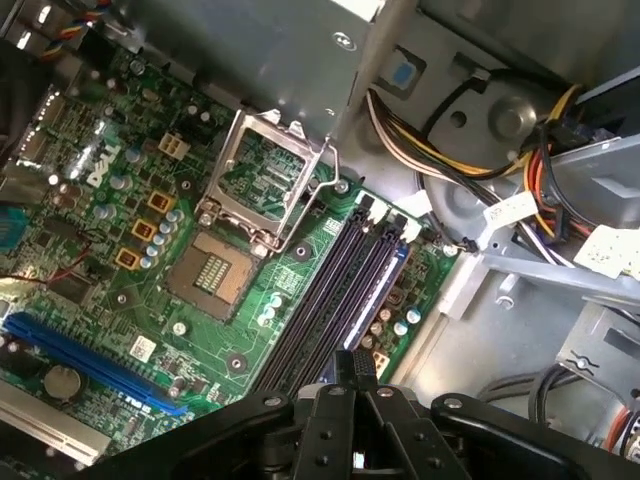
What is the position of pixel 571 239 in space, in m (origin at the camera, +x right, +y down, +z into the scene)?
(0.141, -0.003, 0.220)

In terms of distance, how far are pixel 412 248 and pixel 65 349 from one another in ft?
0.658

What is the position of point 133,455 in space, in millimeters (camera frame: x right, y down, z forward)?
(-38, 43, 79)

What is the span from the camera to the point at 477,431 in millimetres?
97

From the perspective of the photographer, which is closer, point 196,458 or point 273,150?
point 196,458

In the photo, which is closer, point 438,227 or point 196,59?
point 196,59

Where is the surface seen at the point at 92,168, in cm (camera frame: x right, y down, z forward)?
(-12.9, -4.3, 22.1)

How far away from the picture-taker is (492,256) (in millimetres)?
219

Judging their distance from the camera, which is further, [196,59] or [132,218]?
[132,218]

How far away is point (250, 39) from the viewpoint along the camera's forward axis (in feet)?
0.424

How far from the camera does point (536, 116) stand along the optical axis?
0.235 m

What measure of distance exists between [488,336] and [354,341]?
99 millimetres

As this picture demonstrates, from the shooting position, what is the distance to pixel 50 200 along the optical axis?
0.220 meters

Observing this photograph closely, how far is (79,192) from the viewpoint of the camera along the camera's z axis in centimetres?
22.0

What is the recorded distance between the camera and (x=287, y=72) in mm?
139

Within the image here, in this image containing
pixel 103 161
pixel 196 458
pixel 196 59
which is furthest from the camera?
pixel 103 161

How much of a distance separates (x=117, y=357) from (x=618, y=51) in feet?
0.972

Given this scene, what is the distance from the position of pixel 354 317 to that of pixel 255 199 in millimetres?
86

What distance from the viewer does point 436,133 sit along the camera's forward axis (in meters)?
0.233

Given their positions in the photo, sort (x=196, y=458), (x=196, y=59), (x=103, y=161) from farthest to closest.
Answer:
(x=103, y=161)
(x=196, y=59)
(x=196, y=458)

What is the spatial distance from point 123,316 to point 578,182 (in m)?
0.248

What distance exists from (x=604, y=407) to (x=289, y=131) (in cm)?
25.6

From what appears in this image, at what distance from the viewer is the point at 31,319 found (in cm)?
22.1
